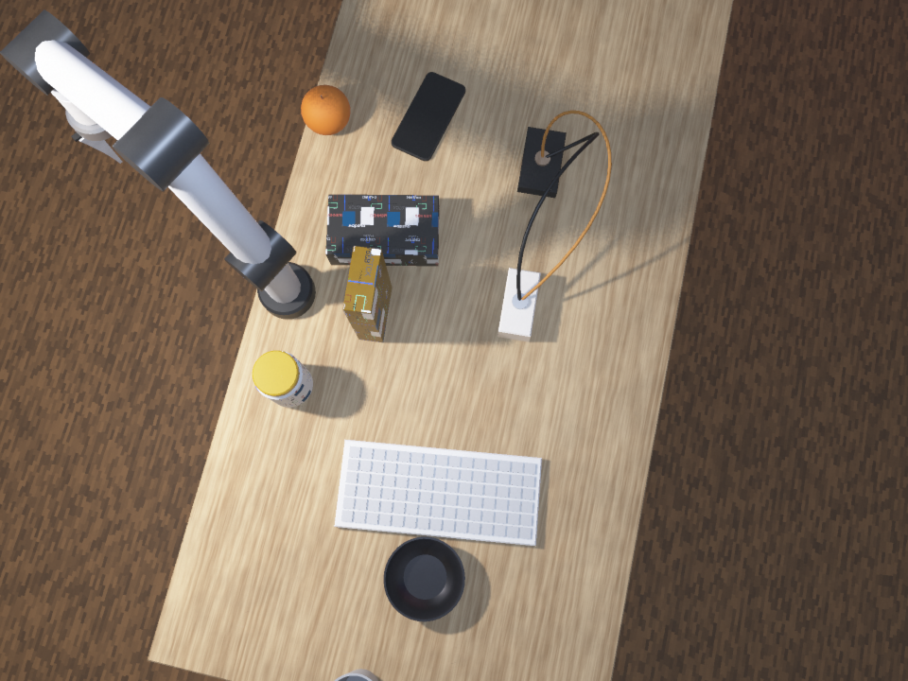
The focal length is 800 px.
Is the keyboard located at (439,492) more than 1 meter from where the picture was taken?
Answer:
yes
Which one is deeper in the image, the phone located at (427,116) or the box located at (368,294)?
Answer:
the phone
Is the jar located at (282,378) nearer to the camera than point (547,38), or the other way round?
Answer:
the jar located at (282,378)
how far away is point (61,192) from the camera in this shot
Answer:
approx. 2.22 meters
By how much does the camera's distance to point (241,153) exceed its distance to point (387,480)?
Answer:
approx. 1.05 meters
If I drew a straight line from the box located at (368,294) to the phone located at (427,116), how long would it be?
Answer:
approx. 0.41 meters
